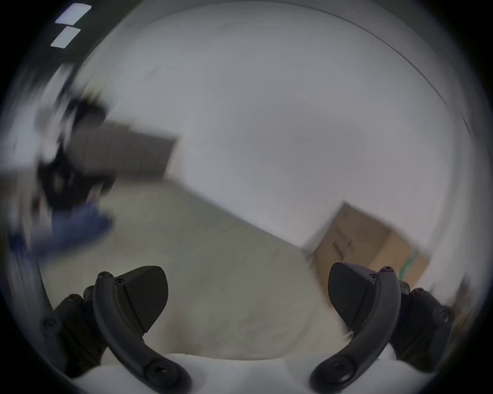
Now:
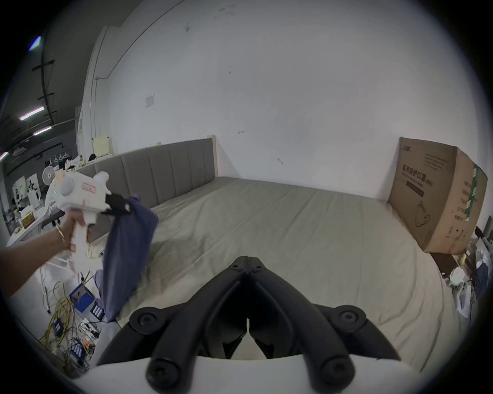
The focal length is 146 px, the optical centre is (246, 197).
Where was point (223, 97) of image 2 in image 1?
[201, 107]
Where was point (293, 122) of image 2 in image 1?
[247, 153]
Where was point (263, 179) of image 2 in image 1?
[204, 194]
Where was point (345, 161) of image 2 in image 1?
[282, 203]
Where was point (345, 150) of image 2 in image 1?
[286, 194]
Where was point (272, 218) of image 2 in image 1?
[186, 231]
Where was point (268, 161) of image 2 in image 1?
[213, 179]
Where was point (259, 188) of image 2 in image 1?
[194, 201]
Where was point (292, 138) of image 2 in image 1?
[241, 166]
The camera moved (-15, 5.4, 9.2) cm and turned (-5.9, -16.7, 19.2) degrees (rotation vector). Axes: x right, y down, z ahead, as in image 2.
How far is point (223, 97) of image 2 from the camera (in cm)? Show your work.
Same point in image 1: (201, 107)
Lens distortion: too large to triangulate
Estimated depth ~ 105.0 cm
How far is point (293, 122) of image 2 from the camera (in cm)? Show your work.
Same point in image 1: (247, 153)
Lens distortion: too large to triangulate
Estimated depth ~ 92.4 cm
